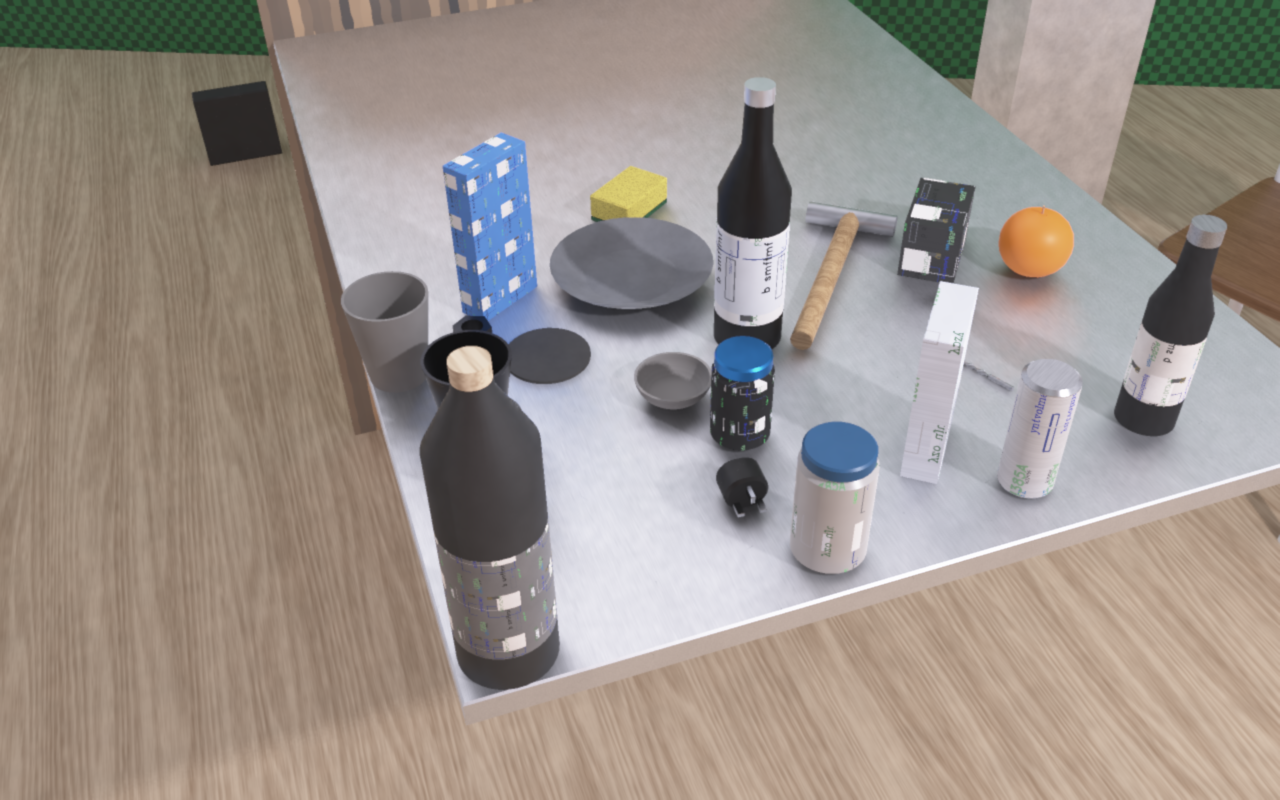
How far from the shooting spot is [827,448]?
3.353 ft

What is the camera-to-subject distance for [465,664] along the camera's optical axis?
3.262 ft

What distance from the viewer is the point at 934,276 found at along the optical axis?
142.6 cm

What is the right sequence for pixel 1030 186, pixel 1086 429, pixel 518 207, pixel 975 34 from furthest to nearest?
1. pixel 975 34
2. pixel 1030 186
3. pixel 518 207
4. pixel 1086 429

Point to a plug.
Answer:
[742,484]

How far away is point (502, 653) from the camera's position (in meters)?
0.965

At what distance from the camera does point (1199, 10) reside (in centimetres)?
355.6

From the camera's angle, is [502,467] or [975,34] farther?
[975,34]

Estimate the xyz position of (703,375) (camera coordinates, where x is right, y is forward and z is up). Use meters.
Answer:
(0.067, 1.277, 0.026)

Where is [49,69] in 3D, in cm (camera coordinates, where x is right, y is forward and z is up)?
(-191.3, 392.6, 107.1)

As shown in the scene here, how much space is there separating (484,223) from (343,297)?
0.174m

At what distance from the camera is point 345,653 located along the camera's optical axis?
6.907 feet

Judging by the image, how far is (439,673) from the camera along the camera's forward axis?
6.790 ft

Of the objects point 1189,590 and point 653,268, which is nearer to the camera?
point 653,268

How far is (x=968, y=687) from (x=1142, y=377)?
0.986 m

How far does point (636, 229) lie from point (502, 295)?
210mm

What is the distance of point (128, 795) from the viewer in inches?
74.80

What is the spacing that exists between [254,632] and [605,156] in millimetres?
1088
